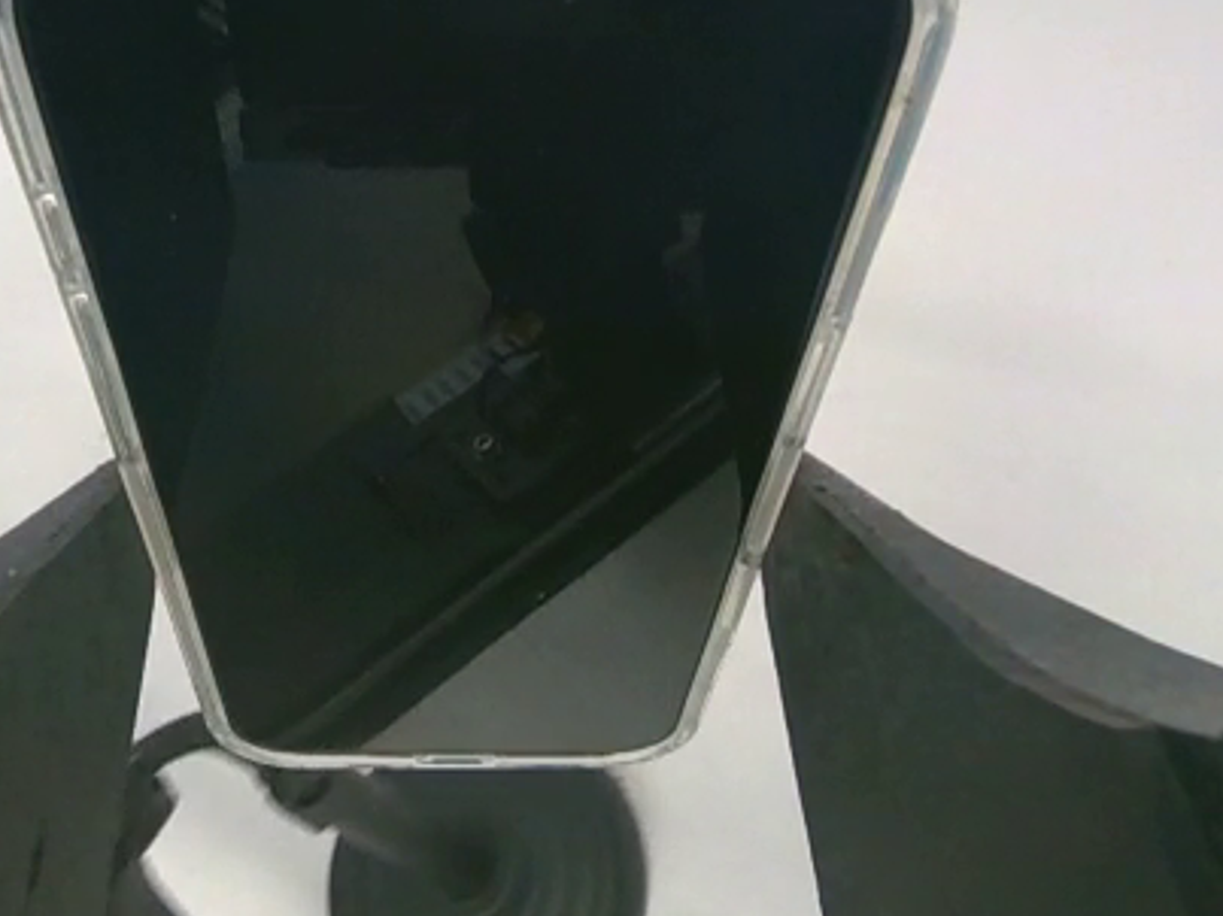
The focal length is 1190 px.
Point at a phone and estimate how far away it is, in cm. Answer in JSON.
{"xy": [459, 147], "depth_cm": 10.4}
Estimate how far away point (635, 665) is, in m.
0.148
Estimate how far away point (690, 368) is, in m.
0.121
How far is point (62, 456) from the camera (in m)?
0.596
